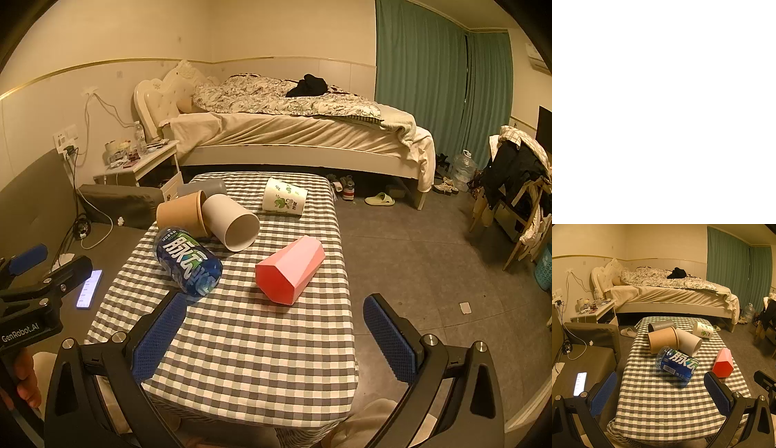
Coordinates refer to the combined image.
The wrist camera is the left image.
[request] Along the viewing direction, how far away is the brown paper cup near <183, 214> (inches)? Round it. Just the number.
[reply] 13
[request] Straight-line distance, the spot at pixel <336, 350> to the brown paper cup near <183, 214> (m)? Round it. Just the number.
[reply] 0.30
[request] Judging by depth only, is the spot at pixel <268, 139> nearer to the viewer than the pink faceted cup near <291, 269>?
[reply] No
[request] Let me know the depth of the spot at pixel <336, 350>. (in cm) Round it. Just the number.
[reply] 22
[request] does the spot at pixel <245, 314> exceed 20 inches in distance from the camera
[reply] No
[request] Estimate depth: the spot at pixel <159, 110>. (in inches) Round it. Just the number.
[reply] 47
